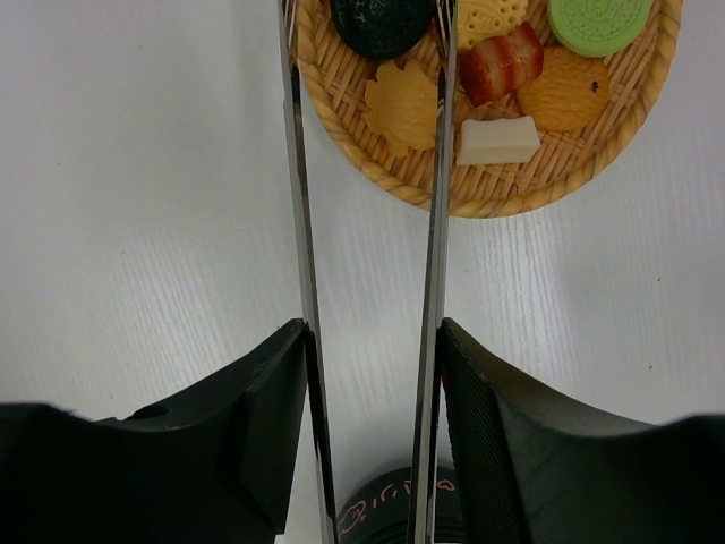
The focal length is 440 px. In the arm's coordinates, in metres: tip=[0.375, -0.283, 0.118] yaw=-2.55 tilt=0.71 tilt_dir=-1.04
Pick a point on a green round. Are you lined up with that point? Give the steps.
Green round: at (598, 20)
Where the gripper would land, going straight down: (364, 278)
Offset right in the image ≈ 0.107 m
Offset up in the image ≈ 0.125 m
Image right, in the arm's axes = (cos(yaw), sin(yaw)) = (cos(-2.55), sin(-2.55)) = (-0.830, -0.558)
Image up, in the arm's axes = (-sin(yaw), cos(yaw)) = (0.558, -0.830)
Move = offset right × image right + offset up × image up = 0.107 × (-0.830, -0.558) + 0.125 × (0.558, -0.830) = (-0.019, -0.163) m
Goal = tip + move = (0.375, -0.283) + (-0.019, -0.163) = (0.356, -0.446) m
Length of the move = √((-0.019)² + (-0.163)²) = 0.164 m
Lined up (within 0.02 m)? 0.164 ≥ 0.02, so no
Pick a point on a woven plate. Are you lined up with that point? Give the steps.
Woven plate: at (636, 125)
Where the gripper would land, going straight down: (364, 278)
Offset right in the image ≈ 0.131 m
Offset up in the image ≈ 0.079 m
Image right, in the arm's axes = (cos(yaw), sin(yaw)) = (cos(-2.55), sin(-2.55)) = (-0.830, -0.558)
Image up, in the arm's axes = (-sin(yaw), cos(yaw)) = (0.558, -0.830)
Move = offset right × image right + offset up × image up = 0.131 × (-0.830, -0.558) + 0.079 × (0.558, -0.830) = (-0.065, -0.139) m
Goal = tip + move = (0.375, -0.283) + (-0.065, -0.139) = (0.310, -0.422) m
Length of the move = √((-0.065)² + (-0.139)²) = 0.153 m
Lined up (within 0.02 m)? 0.153 ≥ 0.02, so no
